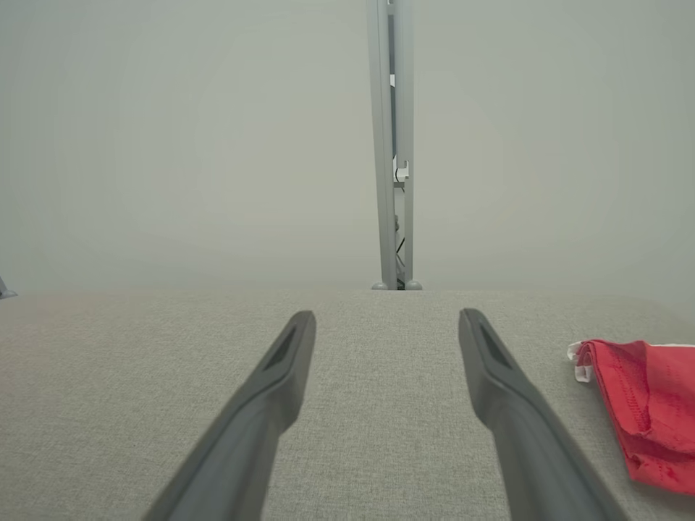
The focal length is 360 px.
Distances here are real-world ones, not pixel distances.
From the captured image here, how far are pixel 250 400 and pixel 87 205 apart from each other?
0.96m

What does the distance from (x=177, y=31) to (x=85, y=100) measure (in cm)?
24.1

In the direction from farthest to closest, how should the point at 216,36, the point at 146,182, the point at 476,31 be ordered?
the point at 146,182 → the point at 216,36 → the point at 476,31

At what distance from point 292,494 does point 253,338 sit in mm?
197

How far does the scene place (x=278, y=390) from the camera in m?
0.08

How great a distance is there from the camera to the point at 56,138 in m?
0.79

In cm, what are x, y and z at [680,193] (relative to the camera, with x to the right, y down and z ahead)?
(63.8, -13.2, 62.5)

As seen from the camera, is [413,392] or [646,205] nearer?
[413,392]

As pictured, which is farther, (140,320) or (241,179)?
(241,179)

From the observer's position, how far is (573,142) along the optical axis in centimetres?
63.5

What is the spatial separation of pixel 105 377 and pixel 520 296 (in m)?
0.48

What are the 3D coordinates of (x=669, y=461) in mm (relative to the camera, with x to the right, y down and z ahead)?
(197, 122, 186)

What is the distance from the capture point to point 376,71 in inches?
25.89

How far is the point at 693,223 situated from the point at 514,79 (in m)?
0.46

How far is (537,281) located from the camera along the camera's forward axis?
2.442 ft

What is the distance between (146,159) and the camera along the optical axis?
78.3 centimetres

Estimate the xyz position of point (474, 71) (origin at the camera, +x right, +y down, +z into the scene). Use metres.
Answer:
(0.221, -0.330, 0.628)

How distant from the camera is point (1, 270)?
952 millimetres

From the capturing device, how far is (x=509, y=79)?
0.62 meters

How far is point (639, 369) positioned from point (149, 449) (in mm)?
369

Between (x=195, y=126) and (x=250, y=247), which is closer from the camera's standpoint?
(x=195, y=126)

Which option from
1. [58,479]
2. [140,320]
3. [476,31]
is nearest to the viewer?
[58,479]

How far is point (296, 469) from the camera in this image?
239 mm
